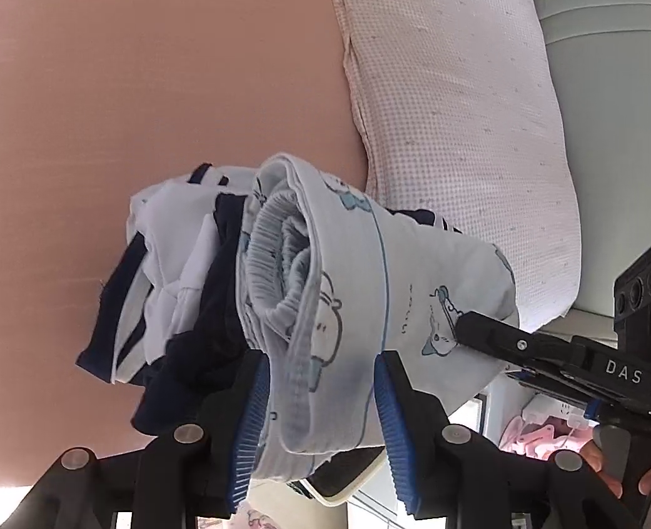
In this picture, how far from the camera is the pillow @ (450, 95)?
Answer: It's about 40.0 cm away.
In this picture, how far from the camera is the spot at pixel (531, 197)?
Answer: It's about 45.3 cm away.
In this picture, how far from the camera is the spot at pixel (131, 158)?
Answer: It's about 30.6 cm away.
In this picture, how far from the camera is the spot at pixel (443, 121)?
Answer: It's about 38.8 cm away.
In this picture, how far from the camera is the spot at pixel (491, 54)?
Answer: It's about 44.7 cm away.
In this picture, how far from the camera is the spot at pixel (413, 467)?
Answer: It's about 7.5 cm away.
